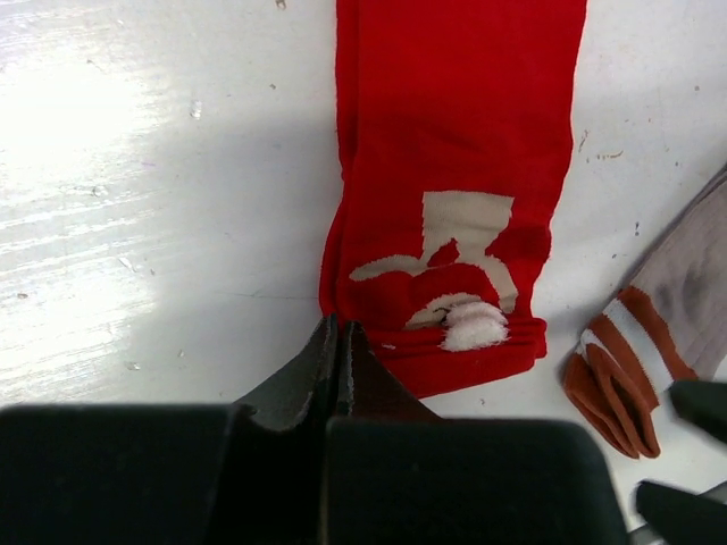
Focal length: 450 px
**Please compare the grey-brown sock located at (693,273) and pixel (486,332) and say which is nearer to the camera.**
Pixel (486,332).

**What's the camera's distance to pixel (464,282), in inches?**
Roughly 6.3 in.

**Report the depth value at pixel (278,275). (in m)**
Roughly 0.150 m.

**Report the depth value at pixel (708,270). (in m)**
Roughly 0.209 m.

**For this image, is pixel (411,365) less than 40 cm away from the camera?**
Yes.

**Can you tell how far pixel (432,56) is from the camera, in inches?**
Roughly 5.4 in.

